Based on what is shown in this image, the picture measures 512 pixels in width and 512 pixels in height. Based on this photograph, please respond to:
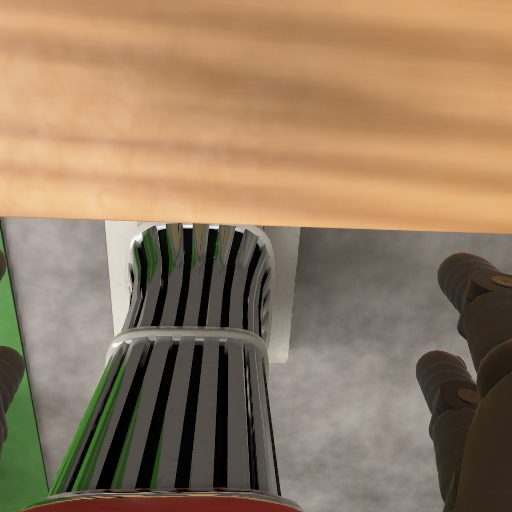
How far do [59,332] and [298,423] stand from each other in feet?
2.766

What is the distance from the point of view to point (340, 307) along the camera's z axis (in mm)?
1270

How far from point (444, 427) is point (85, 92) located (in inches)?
13.42

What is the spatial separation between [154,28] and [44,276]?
1.033m

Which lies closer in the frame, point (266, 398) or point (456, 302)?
point (456, 302)

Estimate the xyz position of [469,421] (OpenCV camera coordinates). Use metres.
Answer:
(0.057, 0.044, 0.110)

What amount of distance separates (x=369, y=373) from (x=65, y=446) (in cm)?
106.4

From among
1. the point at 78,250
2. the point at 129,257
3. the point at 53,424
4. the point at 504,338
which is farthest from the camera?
the point at 53,424

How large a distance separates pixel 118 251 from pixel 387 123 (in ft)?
2.678

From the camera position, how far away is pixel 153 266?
2.706 ft

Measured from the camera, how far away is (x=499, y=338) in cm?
8.5

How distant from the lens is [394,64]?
13.31 inches

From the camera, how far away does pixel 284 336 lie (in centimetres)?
114.4

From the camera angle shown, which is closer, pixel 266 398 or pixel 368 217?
pixel 368 217

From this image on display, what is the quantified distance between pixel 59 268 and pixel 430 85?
110.0 cm

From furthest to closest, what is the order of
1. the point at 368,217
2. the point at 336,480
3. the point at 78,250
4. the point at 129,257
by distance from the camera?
the point at 336,480 → the point at 78,250 → the point at 129,257 → the point at 368,217

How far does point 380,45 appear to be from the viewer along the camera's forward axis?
33.2cm

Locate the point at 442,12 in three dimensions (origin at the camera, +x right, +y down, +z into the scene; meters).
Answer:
(0.148, -0.193, 0.326)

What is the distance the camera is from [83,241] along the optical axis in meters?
1.144

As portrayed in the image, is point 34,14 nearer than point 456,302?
No

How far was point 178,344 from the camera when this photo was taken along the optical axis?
645 mm

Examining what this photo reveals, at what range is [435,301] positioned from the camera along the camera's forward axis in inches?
50.48

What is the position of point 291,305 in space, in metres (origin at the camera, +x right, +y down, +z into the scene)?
(0.096, 0.134, 1.109)
